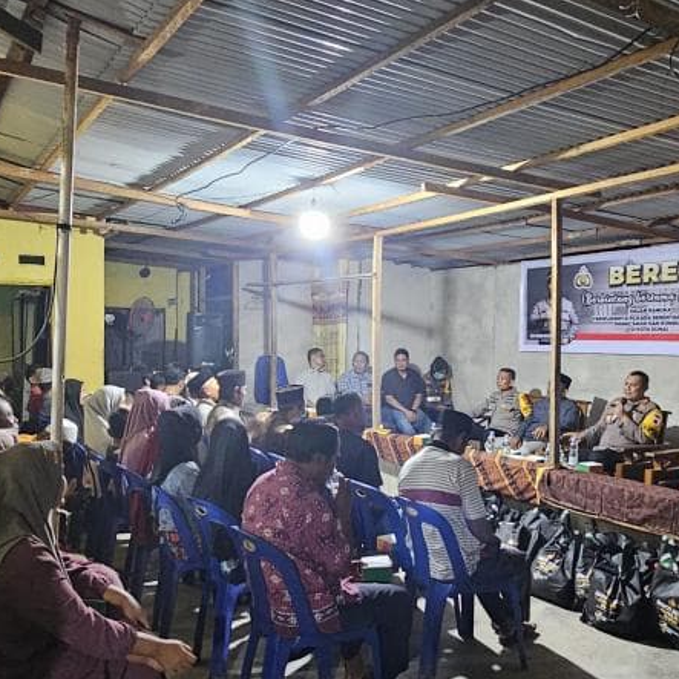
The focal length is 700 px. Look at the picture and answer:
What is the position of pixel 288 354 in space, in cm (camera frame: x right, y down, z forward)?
(-86, 27, 1196)

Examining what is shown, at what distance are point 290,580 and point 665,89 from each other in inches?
134

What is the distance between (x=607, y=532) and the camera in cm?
488

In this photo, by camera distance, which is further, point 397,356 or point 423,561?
point 397,356

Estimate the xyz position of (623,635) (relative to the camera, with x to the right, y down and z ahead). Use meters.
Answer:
(1.80, 1.87, 4.30)

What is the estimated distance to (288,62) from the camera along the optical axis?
12.8 ft

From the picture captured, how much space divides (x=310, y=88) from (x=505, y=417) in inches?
232

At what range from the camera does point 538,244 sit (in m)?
9.48

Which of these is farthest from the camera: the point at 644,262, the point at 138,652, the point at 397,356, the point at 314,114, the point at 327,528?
the point at 397,356

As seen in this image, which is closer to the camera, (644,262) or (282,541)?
(282,541)

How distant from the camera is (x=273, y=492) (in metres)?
3.20

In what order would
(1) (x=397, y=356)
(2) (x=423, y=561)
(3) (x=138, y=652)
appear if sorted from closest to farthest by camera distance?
(3) (x=138, y=652)
(2) (x=423, y=561)
(1) (x=397, y=356)

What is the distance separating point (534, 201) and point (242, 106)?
2.78 m

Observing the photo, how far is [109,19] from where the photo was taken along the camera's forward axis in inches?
144

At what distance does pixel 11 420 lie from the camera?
4.28 metres

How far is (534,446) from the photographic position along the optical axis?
688 cm

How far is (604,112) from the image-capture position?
4.44m

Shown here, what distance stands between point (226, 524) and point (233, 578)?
65 centimetres

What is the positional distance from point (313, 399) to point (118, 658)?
26.8 ft

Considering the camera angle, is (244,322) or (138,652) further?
(244,322)

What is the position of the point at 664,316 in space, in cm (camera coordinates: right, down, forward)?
(398, -28, 838)

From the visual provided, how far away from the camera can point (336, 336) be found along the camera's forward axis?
1206 centimetres

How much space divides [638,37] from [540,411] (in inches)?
251
